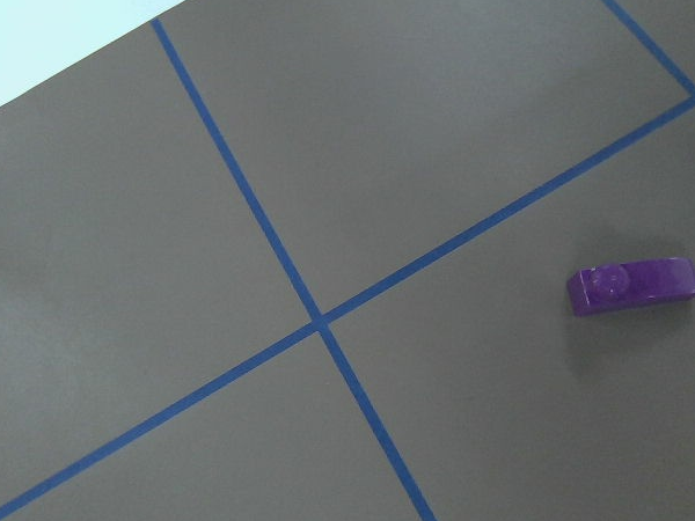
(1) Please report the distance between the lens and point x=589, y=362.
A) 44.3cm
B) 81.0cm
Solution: A) 44.3cm
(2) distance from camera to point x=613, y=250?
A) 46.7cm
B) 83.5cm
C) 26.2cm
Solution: A) 46.7cm
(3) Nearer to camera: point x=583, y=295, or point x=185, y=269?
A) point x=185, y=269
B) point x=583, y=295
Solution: B) point x=583, y=295
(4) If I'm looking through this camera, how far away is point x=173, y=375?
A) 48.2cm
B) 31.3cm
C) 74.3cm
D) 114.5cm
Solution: A) 48.2cm
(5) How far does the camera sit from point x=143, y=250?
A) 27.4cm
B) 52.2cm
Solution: B) 52.2cm
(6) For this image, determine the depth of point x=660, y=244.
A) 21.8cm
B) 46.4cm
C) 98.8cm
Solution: B) 46.4cm
